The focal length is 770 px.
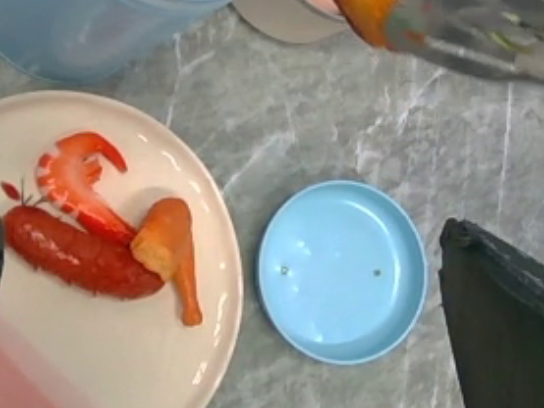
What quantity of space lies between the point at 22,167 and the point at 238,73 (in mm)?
155

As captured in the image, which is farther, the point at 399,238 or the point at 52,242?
the point at 399,238

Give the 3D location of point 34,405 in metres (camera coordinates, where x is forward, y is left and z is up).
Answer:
(0.398, 0.122, -0.102)

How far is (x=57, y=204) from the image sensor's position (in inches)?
15.83

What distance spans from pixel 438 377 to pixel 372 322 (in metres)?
0.091

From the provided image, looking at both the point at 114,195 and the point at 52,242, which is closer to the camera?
the point at 52,242

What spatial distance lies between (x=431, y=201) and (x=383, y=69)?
0.338 feet

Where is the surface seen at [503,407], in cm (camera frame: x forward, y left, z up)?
(11.6, -3.4, -3.0)

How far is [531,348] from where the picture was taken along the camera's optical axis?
10.5cm

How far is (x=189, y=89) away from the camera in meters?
0.470

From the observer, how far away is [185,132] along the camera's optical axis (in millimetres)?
466

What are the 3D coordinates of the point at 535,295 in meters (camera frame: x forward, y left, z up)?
(0.105, -0.035, -0.012)

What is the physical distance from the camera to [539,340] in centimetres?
10.1

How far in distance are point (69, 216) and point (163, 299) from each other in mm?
72

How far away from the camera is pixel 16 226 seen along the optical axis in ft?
1.241

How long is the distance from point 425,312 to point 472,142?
141mm

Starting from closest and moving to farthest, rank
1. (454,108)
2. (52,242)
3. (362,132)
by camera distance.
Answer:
(52,242) < (362,132) < (454,108)

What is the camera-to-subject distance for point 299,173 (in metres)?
0.509

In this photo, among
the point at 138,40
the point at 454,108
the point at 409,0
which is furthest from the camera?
the point at 454,108

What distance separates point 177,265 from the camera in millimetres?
418

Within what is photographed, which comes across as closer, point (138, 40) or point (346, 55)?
point (138, 40)

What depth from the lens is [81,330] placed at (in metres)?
0.414

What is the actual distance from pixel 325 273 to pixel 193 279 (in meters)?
0.102
